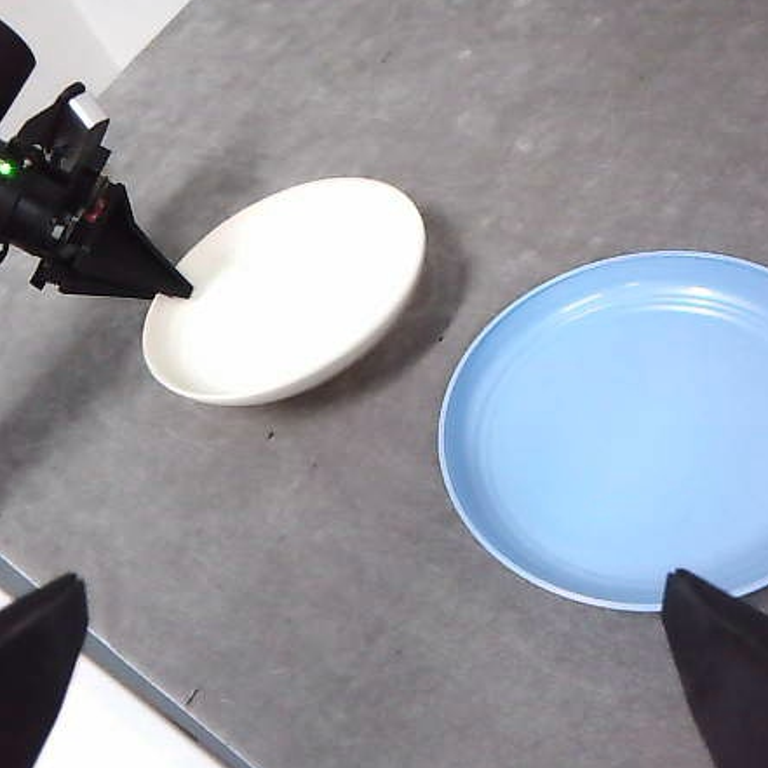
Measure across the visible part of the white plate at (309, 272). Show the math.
Physical size ≈ 19.4 cm
Opposite edges: (158, 379), (414, 208)
Size in pixels = sqrt((414 - 158)^2 + (379 - 208)^2) = 308 px
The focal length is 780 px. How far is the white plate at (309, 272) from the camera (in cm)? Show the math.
Distance = focal length * physical size / size in pixels = 780 * 19.4 / 308 = 49.1 cm
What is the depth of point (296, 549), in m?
0.437
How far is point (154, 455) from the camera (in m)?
0.515
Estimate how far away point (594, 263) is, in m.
0.433
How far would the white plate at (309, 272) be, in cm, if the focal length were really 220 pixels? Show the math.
Distance = focal length * physical size / size in pixels = 220 * 19.4 / 308 = 13.9 cm
